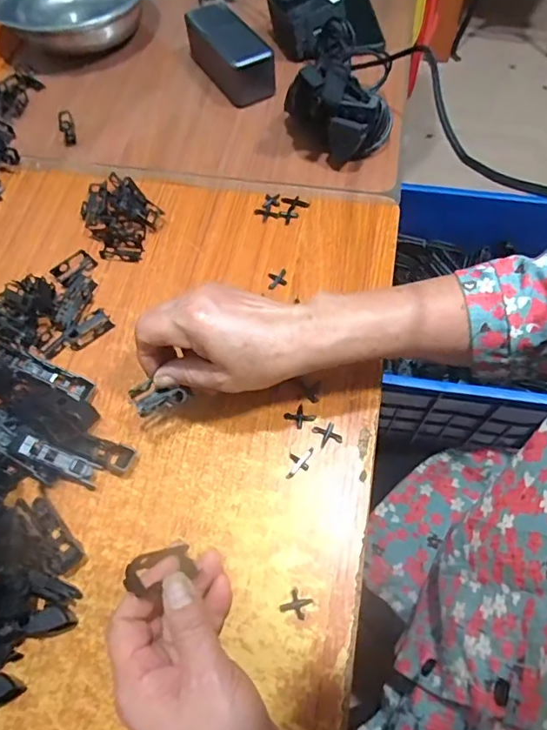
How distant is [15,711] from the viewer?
317 mm

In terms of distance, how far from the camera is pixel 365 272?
1.512ft

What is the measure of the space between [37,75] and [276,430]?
0.56m

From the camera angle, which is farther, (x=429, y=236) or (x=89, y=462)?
(x=429, y=236)

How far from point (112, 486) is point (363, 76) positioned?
1.677 ft

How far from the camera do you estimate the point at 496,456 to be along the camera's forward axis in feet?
1.49

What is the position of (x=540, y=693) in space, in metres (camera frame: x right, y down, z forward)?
(0.118, 0.145, 0.214)

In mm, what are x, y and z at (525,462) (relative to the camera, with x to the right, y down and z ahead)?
(143, 55, 274)

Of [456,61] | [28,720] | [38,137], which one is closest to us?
[28,720]

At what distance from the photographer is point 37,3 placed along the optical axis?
67.9 centimetres

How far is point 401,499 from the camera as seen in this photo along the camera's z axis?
437mm

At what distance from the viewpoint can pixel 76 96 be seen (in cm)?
61.1

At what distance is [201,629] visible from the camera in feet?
0.91

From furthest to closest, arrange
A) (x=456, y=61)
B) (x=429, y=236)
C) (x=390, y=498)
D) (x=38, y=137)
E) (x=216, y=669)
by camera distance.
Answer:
(x=456, y=61) > (x=429, y=236) > (x=38, y=137) > (x=390, y=498) > (x=216, y=669)

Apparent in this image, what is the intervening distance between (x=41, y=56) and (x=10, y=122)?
0.386ft

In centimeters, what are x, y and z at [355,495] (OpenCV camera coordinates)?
(6.1, 9.7, 36.4)

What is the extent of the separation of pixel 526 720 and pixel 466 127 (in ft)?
5.18

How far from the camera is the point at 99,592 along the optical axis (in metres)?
0.35

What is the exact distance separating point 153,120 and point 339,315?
0.40 m

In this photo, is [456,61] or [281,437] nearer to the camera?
[281,437]

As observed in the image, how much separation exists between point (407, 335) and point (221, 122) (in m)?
0.38

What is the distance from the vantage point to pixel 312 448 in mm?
381

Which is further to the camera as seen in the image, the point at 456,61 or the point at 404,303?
the point at 456,61
